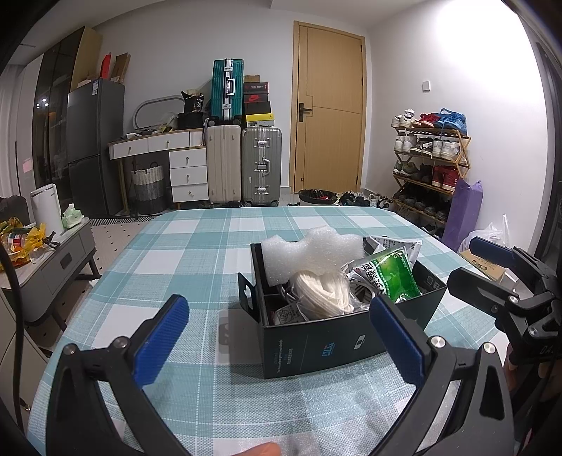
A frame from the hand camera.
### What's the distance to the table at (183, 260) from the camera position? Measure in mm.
about 325mm

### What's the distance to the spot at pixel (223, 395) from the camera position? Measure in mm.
about 136mm

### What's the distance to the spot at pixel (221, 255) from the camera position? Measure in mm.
about 347mm

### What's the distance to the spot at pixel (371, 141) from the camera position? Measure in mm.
about 2328mm

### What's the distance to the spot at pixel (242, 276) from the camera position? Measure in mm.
about 196mm

